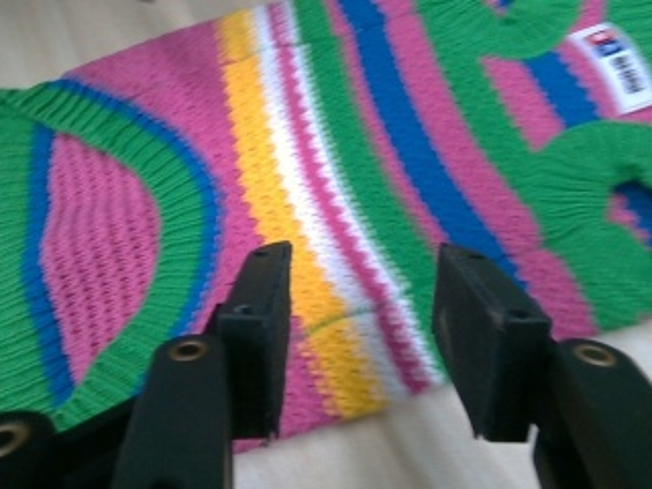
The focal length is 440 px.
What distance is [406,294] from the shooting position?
141 millimetres

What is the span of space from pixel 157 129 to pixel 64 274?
6.4 cm

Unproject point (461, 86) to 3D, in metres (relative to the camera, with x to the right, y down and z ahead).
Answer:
(0.051, -0.059, 0.166)

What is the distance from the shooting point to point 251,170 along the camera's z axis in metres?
0.161

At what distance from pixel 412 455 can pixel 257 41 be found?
0.535 feet

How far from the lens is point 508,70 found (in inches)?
6.57

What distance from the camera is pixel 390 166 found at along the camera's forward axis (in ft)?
0.517

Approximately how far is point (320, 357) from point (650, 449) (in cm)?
9.6

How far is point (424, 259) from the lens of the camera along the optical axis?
0.474 feet

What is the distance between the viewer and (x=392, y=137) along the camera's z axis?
16.1 cm

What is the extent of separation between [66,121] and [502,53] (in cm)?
17.4

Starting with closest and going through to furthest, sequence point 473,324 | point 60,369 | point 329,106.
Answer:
point 473,324, point 60,369, point 329,106

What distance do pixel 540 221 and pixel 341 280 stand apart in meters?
0.068

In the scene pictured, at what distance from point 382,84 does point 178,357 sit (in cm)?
13.7

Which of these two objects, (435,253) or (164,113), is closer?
(435,253)

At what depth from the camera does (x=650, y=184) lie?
0.146 m

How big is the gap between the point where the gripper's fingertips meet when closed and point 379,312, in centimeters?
3.3

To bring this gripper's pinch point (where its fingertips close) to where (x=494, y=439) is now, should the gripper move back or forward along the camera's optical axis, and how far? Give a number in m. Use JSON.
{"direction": "back", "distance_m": 0.037}

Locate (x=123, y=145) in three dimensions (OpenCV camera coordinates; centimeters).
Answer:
(-7.9, -3.8, 17.0)

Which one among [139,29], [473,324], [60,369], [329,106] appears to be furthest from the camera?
[139,29]

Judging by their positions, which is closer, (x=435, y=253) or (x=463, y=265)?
(x=463, y=265)

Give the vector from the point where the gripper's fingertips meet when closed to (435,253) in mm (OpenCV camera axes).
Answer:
(28, -3, 32)

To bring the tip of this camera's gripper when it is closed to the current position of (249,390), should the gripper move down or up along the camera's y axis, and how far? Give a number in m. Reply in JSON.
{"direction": "down", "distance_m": 0.018}

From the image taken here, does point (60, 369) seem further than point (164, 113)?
No

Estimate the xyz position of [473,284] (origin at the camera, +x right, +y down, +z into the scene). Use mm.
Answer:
(27, 7, 81)

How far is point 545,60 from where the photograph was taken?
0.547 ft

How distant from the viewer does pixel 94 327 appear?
0.486ft
